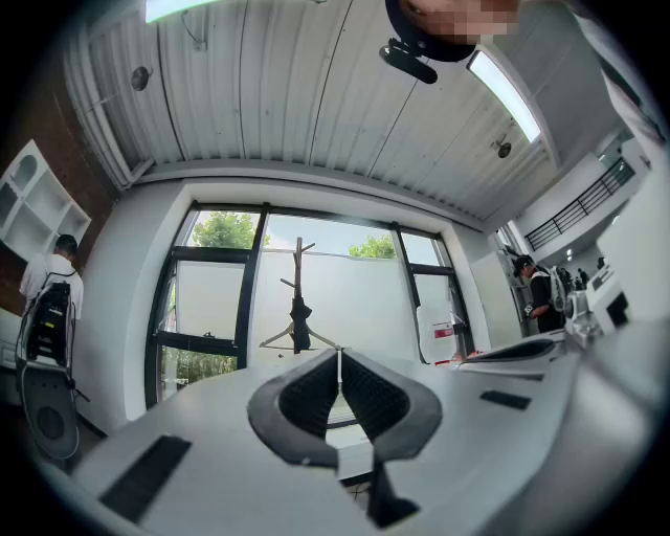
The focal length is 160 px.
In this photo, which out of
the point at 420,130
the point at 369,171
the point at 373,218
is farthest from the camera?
the point at 373,218

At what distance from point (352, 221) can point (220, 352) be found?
1.883 meters

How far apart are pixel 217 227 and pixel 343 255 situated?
4.687ft

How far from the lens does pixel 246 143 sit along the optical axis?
3.987 ft

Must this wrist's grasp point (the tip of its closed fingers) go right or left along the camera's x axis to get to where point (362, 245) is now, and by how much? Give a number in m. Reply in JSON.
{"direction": "right", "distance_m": 0.295}

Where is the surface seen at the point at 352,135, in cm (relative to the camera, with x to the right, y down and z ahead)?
(14.7, -128.7, 125.6)

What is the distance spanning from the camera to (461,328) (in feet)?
5.555

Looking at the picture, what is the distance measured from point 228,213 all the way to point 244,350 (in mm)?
1471

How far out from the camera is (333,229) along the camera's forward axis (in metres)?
1.816

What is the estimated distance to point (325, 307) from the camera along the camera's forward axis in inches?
55.14

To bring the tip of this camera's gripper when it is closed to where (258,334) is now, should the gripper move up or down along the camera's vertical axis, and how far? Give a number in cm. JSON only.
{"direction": "down", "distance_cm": 49.1}

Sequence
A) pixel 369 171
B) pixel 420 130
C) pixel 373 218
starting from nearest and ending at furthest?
1. pixel 420 130
2. pixel 369 171
3. pixel 373 218

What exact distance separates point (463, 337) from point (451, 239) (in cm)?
140.8

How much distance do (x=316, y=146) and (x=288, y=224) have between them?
883mm

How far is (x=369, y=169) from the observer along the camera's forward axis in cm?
160.8

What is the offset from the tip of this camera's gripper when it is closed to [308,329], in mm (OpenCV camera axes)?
(-140, 228, 585)

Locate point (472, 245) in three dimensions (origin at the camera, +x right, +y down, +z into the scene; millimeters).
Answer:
(2124, -361, 2015)

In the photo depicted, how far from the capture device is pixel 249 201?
61.54 inches

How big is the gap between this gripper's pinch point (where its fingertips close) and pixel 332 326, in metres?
1.319

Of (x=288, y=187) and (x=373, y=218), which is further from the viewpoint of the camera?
(x=373, y=218)

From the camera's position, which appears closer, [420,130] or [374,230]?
[420,130]

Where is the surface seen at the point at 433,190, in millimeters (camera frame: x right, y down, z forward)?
(1329, -1080, 1839)

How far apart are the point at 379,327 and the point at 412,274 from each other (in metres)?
0.727

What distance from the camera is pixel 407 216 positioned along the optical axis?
191.9cm

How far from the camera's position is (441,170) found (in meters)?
1.542

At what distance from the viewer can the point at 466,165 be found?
4.690ft

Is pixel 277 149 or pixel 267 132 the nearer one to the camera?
pixel 267 132
